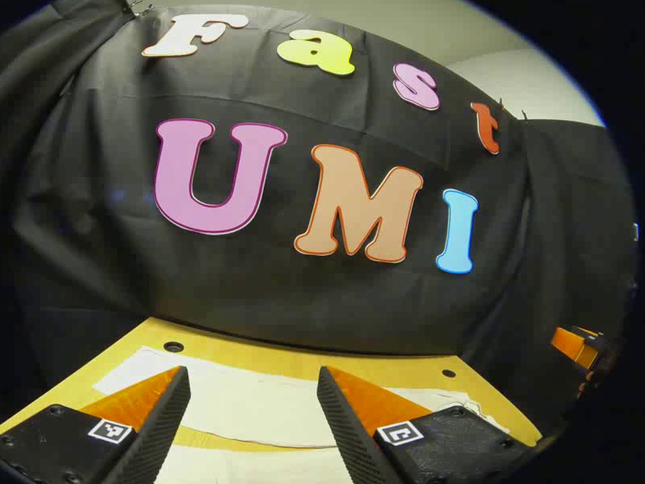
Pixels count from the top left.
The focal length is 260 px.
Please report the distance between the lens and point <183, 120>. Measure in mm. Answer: 497
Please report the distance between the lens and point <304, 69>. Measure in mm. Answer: 542
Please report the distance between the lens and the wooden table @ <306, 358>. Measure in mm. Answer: 600
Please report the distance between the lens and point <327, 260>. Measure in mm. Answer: 615
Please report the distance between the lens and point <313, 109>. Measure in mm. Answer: 569
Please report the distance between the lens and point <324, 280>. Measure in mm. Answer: 629
